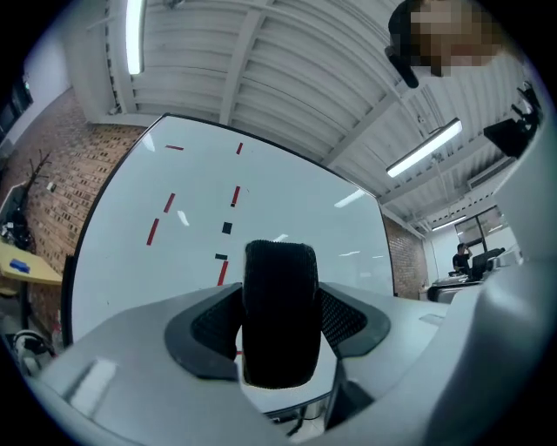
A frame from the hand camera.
- depth order the surface at (385, 232) vs the surface at (245, 176) - farther: The surface at (385, 232).
- the board at (287, 210) distance from the surface at (196, 181): 0.27 metres.
- camera-to-board at (287, 210) distance: 0.40 metres.
- range to the surface at (231, 257): 0.29 metres.
- Euclidean distance the surface at (171, 265) to the surface at (385, 232): 0.95 metres.
- camera range gap the surface at (208, 162) over the surface at (171, 265): 0.12 metres.
- the surface at (384, 130) depth: 1.27 metres.
- the surface at (196, 181) range from camera: 0.31 metres.
